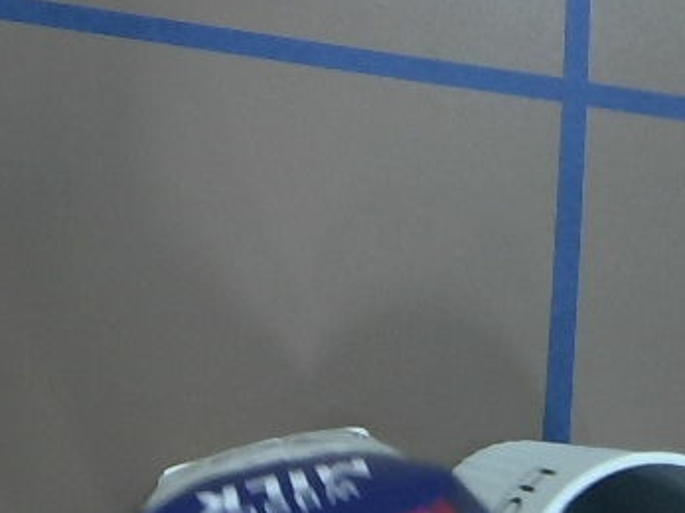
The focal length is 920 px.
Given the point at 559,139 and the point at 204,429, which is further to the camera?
the point at 559,139

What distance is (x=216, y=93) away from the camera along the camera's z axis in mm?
345

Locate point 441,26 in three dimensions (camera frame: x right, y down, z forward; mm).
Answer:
(39, -91, 363)

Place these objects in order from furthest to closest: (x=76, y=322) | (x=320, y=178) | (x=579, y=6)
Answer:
(x=579, y=6), (x=320, y=178), (x=76, y=322)

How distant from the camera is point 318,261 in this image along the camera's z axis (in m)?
0.34

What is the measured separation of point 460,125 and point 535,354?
9.1 centimetres

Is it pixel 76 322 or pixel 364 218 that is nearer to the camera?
pixel 76 322

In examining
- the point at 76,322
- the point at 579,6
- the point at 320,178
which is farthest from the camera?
the point at 579,6

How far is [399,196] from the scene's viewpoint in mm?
352

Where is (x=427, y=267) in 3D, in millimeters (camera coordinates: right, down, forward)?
(32, 4, 350)

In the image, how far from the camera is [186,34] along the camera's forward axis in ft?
1.14

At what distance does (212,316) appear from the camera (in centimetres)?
33.5

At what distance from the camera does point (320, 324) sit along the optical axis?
0.34 meters

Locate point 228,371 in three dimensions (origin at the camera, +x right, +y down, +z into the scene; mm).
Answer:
(-41, 41, 333)

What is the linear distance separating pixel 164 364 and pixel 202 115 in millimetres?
94

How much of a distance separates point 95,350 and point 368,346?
9.9 cm

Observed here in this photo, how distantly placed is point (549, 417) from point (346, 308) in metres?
0.08

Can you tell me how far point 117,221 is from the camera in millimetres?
333

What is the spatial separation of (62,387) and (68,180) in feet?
0.25

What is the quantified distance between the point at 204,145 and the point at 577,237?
0.15 meters

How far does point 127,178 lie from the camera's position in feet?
1.10

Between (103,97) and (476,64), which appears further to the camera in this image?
(476,64)

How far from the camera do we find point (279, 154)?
0.35m
